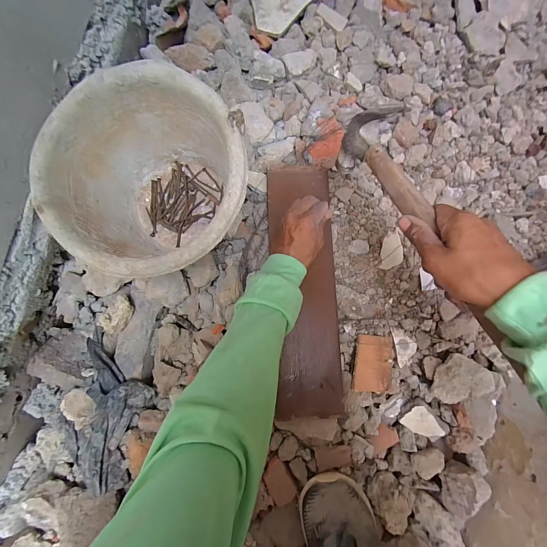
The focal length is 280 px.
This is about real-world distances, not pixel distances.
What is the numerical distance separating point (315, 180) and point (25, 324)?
1.689 feet

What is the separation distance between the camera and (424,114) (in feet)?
1.733

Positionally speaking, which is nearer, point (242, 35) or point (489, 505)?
point (489, 505)

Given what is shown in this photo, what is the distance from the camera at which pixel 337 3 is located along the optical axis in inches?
22.90

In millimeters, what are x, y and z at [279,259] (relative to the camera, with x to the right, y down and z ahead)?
(9, -22, 416)

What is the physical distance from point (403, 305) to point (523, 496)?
1.012ft

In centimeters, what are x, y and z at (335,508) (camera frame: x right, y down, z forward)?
(9.1, 34.6, 40.9)

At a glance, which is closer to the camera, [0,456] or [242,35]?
[0,456]

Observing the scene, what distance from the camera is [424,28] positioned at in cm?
57.0

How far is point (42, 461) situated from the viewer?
0.461 meters

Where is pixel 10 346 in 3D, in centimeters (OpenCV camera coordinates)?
(-38.3, 10.7, 40.4)

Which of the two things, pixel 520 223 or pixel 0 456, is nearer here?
pixel 0 456

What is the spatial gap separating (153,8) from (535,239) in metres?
0.829

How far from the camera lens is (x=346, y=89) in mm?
552

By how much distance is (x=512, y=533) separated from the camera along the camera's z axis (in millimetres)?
406

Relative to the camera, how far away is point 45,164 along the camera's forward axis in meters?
0.327

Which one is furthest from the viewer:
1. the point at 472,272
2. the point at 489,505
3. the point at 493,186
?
the point at 493,186

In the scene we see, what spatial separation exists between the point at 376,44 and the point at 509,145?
0.334 meters

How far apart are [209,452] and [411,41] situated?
779mm

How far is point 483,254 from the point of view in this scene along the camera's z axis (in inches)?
8.93

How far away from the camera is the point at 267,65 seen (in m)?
0.525

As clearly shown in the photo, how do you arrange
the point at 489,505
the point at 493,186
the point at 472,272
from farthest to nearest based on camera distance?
the point at 493,186
the point at 489,505
the point at 472,272

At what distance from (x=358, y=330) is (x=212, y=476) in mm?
340
